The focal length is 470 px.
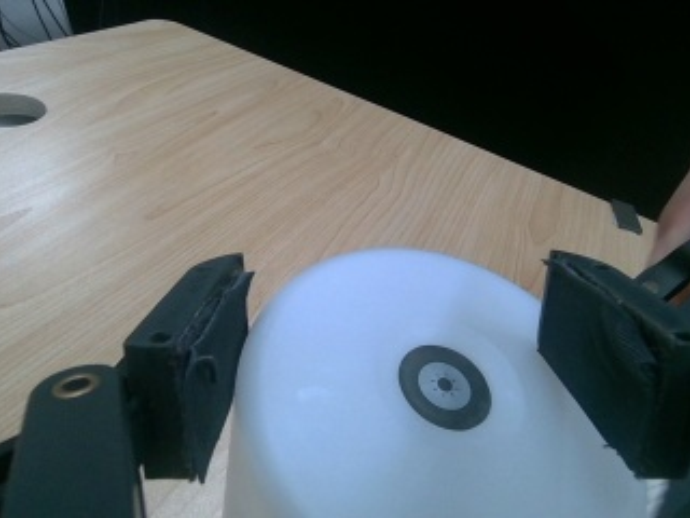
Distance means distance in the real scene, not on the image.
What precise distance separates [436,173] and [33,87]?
330 millimetres

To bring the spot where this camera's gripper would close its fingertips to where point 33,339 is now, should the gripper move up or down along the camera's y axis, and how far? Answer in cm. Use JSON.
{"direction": "down", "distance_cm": 2.9}

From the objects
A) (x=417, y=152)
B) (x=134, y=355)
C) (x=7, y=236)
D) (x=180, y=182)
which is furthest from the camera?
(x=417, y=152)

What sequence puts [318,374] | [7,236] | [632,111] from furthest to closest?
[632,111] → [7,236] → [318,374]

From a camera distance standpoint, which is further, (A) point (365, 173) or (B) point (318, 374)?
(A) point (365, 173)

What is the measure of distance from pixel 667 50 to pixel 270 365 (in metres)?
0.592

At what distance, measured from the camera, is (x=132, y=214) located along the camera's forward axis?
0.283 meters

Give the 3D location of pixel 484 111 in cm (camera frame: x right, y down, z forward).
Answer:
(18.9, -20.1, 63.5)

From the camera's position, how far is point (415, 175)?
389 millimetres

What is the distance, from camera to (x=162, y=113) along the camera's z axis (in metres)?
0.378

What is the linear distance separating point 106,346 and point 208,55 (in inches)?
14.48

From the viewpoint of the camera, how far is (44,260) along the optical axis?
0.799ft

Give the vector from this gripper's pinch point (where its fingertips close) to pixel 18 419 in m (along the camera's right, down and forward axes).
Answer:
(-0.139, 0.056, 0.070)

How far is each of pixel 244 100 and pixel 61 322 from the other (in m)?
0.273

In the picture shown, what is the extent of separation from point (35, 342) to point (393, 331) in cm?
18.0

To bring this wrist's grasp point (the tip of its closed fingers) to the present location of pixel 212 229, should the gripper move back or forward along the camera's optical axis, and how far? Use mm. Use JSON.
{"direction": "forward", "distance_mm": 175}

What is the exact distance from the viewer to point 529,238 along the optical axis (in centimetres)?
35.6

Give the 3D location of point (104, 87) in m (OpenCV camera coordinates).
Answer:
(-0.200, -0.143, 0.388)

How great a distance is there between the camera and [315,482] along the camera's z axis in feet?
0.282

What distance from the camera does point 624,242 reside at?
15.03 inches

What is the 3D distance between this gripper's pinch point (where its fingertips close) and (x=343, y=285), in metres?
0.014

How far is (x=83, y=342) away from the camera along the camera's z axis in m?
0.214

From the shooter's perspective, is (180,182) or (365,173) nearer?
(180,182)

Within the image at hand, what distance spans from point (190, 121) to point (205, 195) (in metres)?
0.098

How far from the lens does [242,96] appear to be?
1.406 feet

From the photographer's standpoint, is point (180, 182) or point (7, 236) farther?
point (180, 182)

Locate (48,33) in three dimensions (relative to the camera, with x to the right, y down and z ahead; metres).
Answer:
(-0.955, -0.727, 1.498)
